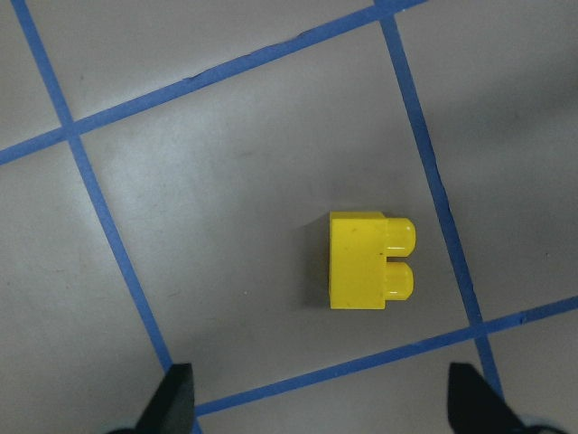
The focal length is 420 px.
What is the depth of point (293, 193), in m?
0.31
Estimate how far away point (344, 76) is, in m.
0.29
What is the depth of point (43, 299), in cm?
33.1
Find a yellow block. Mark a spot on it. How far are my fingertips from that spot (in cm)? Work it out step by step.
Where the fingertips would meet: pixel (323, 369), depth ≈ 16.0 cm
Yellow block: pixel (364, 239), depth ≈ 27.6 cm
Ahead = object depth - fingertip depth = 27.6 - 16.0 = 11.6 cm
Right of the fingertips ≈ 3.6 cm
Down from the fingertips ≈ -4.4 cm
Total distance = √(ahead² + right² + down²) = √(11.6² + 3.6² + (-4.4)²) = 12.9 cm
